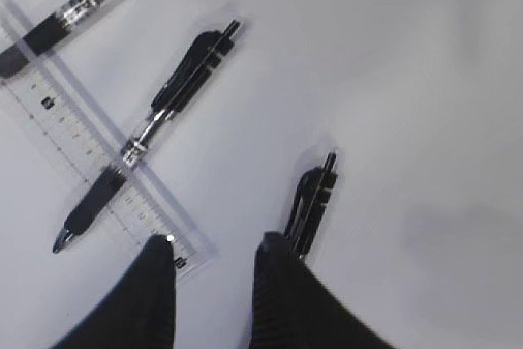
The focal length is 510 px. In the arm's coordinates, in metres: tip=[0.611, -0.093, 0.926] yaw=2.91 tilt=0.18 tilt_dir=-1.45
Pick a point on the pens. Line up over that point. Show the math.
Pens: at (183, 89)
Going straight down, the gripper lands at: (221, 124)
Error right in the image ≈ -0.017 m
Error up in the image ≈ 0.017 m
Image right, in the arm's axes = (cos(yaw), sin(yaw)) = (cos(2.91), sin(2.91)) = (-0.973, 0.230)
Image up, in the arm's axes = (-sin(yaw), cos(yaw)) = (-0.230, -0.973)
Move = error right × image right + error up × image up = -0.017 × (-0.973, 0.230) + 0.017 × (-0.230, -0.973) = (0.013, -0.020) m
Goal = tip + move = (0.611, -0.093) + (0.013, -0.020) = (0.624, -0.113) m
Distance to move = √(0.013² + (-0.020)²) = 0.024 m
Lined up before the move (within 0.02 m)? 0.024 ≥ 0.02, so no
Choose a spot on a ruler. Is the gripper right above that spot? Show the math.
Ruler: at (84, 131)
Going straight down, the gripper lands at: (221, 124)
Error right in the image ≈ -0.066 m
Error up in the image ≈ -0.003 m
Image right, in the arm's axes = (cos(yaw), sin(yaw)) = (cos(2.91), sin(2.91)) = (-0.973, 0.230)
Image up, in the arm's axes = (-sin(yaw), cos(yaw)) = (-0.230, -0.973)
Move = error right × image right + error up × image up = -0.066 × (-0.973, 0.230) + (-0.003) × (-0.230, -0.973) = (0.065, -0.012) m
Goal = tip + move = (0.611, -0.093) + (0.065, -0.012) = (0.676, -0.105) m
Distance to move = √(0.065² + (-0.012)²) = 0.066 m
Lined up (within 0.02 m)? 0.066 ≥ 0.02, so no
